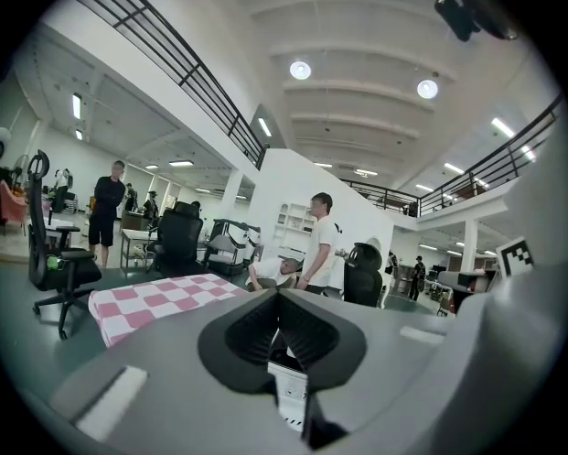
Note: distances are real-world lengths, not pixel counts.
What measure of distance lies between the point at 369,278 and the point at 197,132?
3.154 metres

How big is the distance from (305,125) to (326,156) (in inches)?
94.87

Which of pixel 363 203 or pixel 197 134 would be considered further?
pixel 363 203

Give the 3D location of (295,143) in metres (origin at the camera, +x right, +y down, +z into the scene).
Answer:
(0.689, -4.686, 6.948)

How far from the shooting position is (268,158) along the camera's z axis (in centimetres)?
419.7

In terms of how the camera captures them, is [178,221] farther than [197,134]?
No

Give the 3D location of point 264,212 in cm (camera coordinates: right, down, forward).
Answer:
(-54.8, -41.9, 389.2)

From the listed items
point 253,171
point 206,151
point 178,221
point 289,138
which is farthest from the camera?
point 289,138

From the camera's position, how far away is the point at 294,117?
17.589 ft

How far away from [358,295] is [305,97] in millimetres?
6684

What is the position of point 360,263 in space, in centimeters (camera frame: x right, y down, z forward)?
(52.9, 24.7, 87.2)

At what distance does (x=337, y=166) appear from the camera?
7.748 metres

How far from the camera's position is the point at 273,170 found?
4063 mm

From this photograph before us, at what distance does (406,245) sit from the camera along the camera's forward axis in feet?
15.969

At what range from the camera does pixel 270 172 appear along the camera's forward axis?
13.422 feet

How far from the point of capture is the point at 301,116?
521.8cm

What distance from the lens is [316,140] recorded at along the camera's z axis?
648.5cm

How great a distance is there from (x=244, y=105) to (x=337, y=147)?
5.400 meters

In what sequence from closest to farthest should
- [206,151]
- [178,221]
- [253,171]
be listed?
[178,221], [206,151], [253,171]

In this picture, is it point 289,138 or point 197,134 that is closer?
point 197,134

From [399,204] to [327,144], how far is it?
461.1 centimetres

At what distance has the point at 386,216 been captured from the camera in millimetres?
3173

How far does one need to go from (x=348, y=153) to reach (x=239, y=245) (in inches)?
294.82
